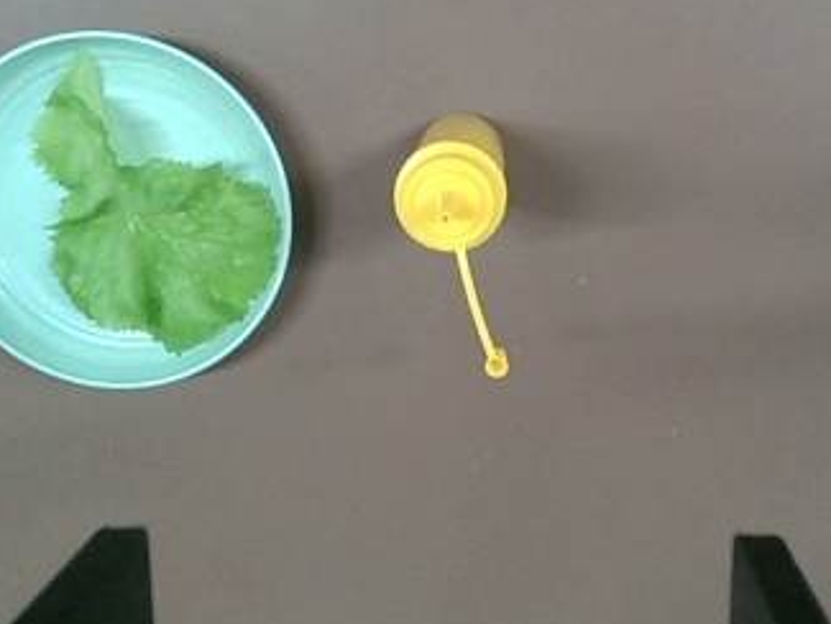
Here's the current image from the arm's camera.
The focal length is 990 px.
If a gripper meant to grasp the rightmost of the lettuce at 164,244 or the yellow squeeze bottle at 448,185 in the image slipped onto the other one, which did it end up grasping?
The lettuce.
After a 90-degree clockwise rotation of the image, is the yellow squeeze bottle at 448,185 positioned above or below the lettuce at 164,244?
Below.
